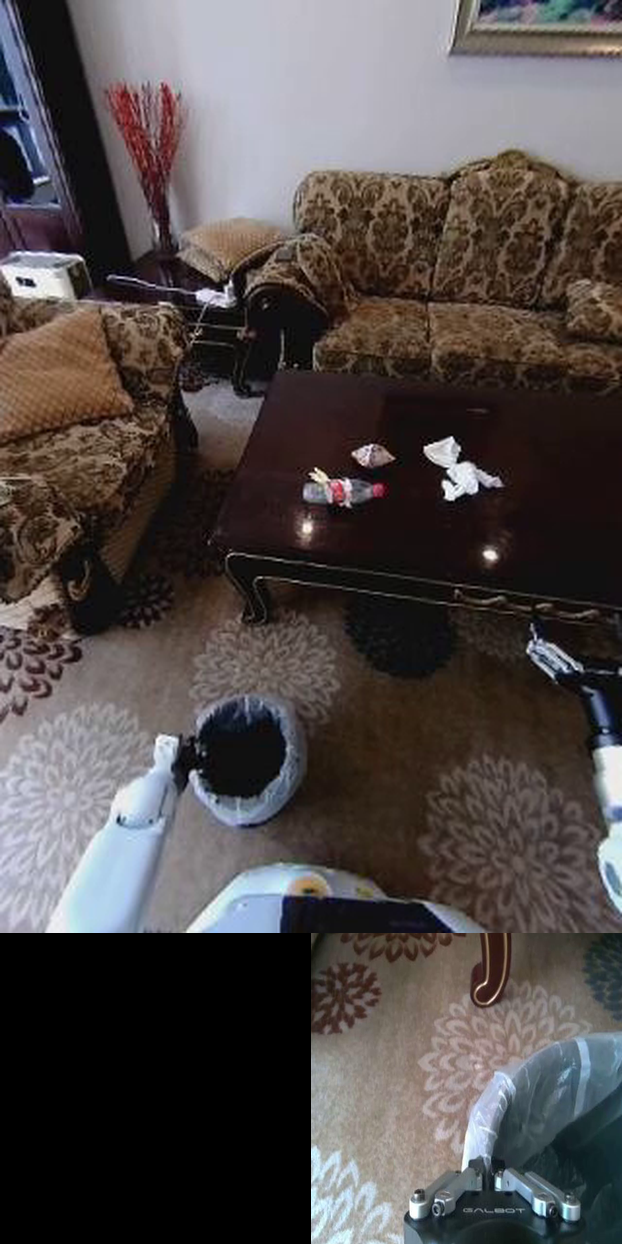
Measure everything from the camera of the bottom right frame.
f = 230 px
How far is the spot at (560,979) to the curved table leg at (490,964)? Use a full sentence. The curved table leg at (490,964) lies at a distance from the spot at (560,979) of about 24.4 cm.
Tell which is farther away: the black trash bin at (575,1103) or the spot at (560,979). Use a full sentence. Between the black trash bin at (575,1103) and the spot at (560,979), the more distant from the lens is the spot at (560,979).
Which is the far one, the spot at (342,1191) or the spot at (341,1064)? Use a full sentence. In this photo, of the spot at (342,1191) and the spot at (341,1064), the more distant one is the spot at (341,1064).
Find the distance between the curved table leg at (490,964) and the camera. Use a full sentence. In camera coordinates, the curved table leg at (490,964) has a depth of 57.4 cm.
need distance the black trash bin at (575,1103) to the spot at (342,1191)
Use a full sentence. The 3D distance between the black trash bin at (575,1103) and the spot at (342,1191) comes to 45.2 cm.
